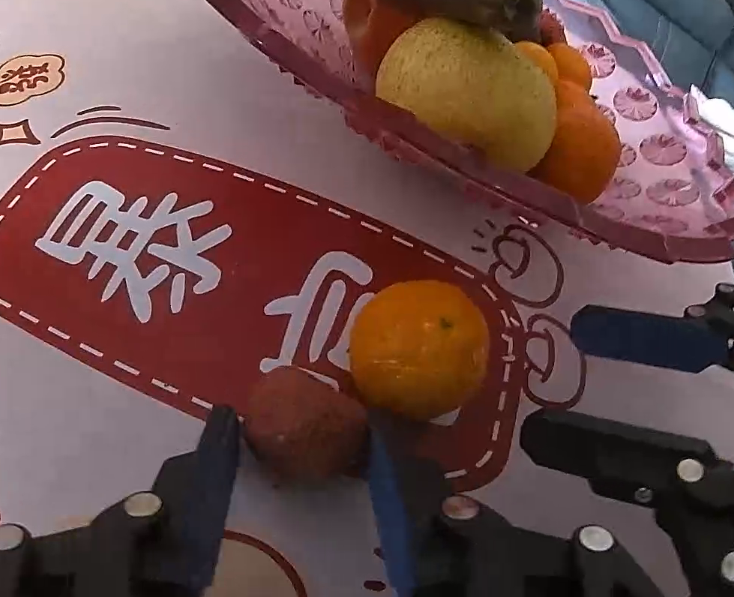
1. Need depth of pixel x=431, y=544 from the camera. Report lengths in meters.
About 0.07 m.
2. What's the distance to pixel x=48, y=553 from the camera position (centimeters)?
About 6 cm.
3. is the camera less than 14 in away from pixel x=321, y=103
Yes.
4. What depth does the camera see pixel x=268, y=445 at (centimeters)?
About 10 cm.
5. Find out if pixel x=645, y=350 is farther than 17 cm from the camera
No.
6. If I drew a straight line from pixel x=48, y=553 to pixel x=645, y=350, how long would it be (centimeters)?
About 17 cm.
